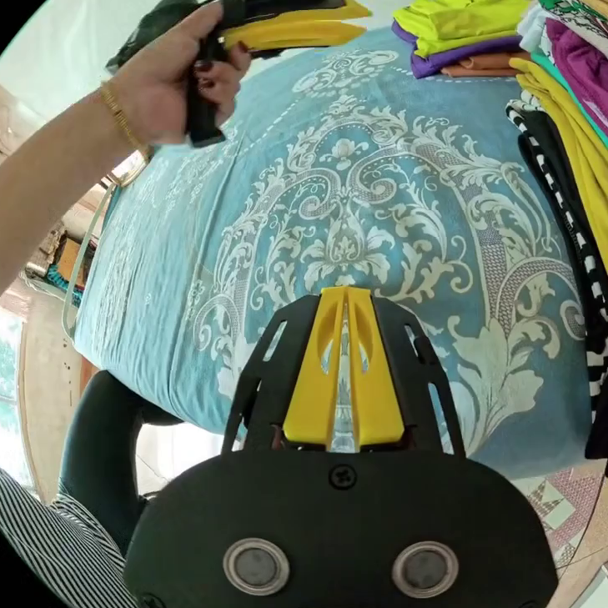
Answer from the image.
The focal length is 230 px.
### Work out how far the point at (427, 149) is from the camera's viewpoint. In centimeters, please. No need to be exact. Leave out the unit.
24

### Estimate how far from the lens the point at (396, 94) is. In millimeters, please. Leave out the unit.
308

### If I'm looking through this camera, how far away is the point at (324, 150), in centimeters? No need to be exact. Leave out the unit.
35

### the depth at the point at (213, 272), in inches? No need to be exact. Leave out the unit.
16

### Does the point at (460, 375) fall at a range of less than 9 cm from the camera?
no

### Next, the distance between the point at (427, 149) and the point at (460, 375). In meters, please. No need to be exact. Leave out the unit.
0.29

